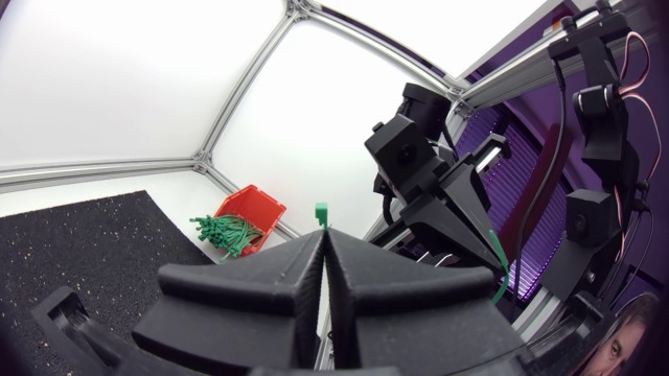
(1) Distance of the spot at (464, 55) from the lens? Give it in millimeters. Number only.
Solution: 522
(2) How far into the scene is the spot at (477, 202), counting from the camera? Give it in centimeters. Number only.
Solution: 13.5
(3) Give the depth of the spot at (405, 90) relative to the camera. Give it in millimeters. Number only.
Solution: 240
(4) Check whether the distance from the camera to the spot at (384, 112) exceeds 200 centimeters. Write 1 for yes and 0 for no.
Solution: 0
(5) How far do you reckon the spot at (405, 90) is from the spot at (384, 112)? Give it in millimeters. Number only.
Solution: 572
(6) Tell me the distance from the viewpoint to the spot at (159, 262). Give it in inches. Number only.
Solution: 14.4
